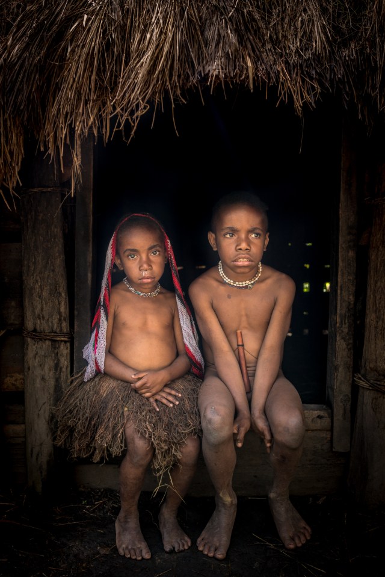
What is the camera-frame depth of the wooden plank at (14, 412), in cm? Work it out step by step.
Edge pixels: (3, 414), (24, 414)
Real size parallel to the image plane ≈ 13.8 cm
Size in the image = 24 - 3 = 21 px
Focal length ≈ 440 px
Distance = focal length · real size / size in the image = 440 · 13.8 / 21 = 289.1 cm
